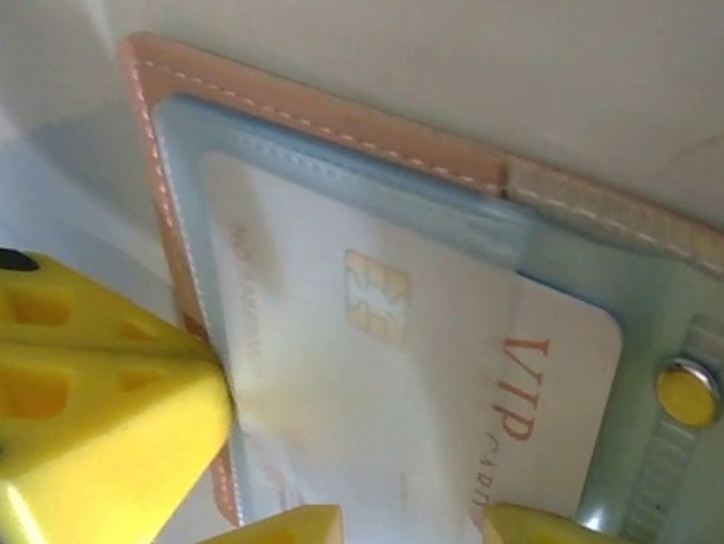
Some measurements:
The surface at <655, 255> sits 6.1 centimeters from the camera.
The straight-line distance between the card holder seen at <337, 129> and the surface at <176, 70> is 2.8 centimeters.
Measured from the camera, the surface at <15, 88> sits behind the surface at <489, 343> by 6.0 centimeters.
